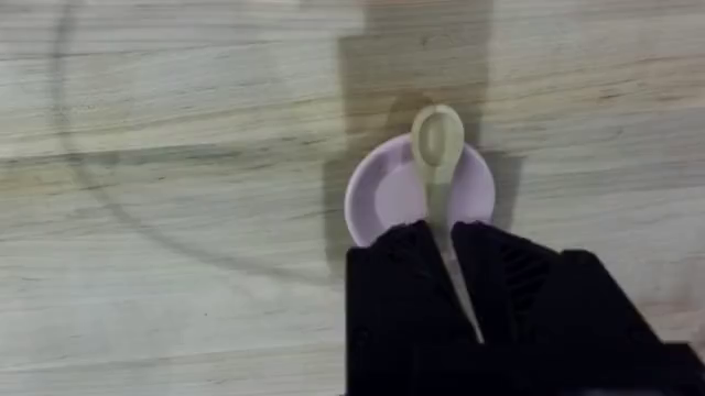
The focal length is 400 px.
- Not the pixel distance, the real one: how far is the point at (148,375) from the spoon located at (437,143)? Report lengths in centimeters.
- About 23.3 centimeters.
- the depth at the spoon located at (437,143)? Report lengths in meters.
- About 0.202 meters.
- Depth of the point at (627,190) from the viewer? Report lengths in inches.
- About 9.0 inches.
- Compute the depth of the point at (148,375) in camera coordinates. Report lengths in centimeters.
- About 26.0 centimeters.
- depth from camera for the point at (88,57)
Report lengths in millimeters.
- About 183 millimeters.
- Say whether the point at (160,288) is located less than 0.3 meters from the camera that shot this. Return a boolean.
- True
